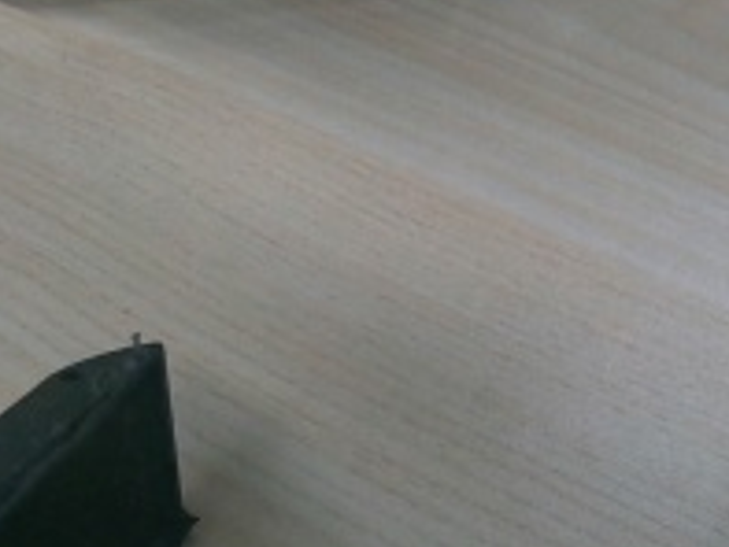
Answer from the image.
Let me know the depth of pixel (275, 101). Answer in a sentence.
Answer:
The distance from the camera to pixel (275, 101) is 136 millimeters.
If I'm looking through this camera, how far away is pixel (327, 109)? Answer in a sentence.
Answer:
The photo places pixel (327, 109) at a depth of 134 millimeters.
Report the depth value at pixel (630, 297). Answer in a sentence.
Answer:
Pixel (630, 297) sits 111 millimeters from the camera.
From this vantage point, how far off is pixel (49, 360)? Answer in a sentence.
Answer:
The estimated depth of pixel (49, 360) from the camera is 115 millimeters.
Report the depth value at pixel (416, 267). Answer in a sentence.
Answer:
The z-distance from the camera to pixel (416, 267) is 117 millimeters.
Report the depth value at pixel (638, 242). Answer in a sentence.
Answer:
The photo places pixel (638, 242) at a depth of 116 millimeters.
